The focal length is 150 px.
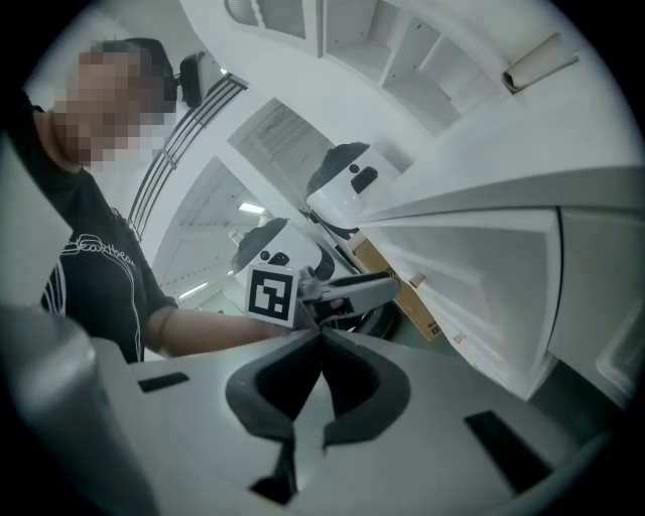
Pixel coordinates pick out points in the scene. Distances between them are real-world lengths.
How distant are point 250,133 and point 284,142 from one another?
1111 millimetres

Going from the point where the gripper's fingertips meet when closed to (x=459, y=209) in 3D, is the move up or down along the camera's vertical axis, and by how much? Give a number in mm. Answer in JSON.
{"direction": "up", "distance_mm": 87}

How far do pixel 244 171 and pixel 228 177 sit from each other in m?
1.093

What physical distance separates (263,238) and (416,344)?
100.9cm

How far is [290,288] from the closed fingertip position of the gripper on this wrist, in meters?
0.061

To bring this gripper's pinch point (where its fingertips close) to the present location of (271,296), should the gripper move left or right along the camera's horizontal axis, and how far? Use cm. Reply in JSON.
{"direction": "left", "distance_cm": 4.9}

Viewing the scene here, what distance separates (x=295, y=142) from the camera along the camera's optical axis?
8.728ft

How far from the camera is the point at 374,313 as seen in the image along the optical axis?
35.42 inches

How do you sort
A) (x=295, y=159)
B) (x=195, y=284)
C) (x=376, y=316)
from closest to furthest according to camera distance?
1. (x=376, y=316)
2. (x=295, y=159)
3. (x=195, y=284)

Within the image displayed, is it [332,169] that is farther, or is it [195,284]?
[195,284]

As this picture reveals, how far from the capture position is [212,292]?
213.74 inches

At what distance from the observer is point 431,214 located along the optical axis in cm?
11.2

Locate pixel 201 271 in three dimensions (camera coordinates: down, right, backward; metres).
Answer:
(0.426, -3.810, -4.037)

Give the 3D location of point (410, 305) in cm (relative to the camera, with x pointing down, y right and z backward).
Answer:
(20.5, 37.8, -58.4)

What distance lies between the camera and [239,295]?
5.832 meters

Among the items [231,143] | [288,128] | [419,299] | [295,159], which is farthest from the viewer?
[295,159]

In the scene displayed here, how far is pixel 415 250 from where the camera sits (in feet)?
0.605

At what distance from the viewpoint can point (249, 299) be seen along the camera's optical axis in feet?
0.539

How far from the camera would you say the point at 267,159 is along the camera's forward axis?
233.0 centimetres

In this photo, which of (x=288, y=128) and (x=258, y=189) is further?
(x=288, y=128)

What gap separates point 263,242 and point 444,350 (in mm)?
1047

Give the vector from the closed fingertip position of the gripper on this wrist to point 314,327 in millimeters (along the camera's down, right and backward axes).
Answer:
(23, -1, -52)

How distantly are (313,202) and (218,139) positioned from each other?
64.21 inches

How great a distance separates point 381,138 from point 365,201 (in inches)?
19.67

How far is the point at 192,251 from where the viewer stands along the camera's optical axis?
9.481ft

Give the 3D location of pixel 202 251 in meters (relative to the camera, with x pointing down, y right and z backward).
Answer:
(-0.167, -3.024, -3.247)

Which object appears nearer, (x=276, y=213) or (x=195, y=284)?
(x=276, y=213)
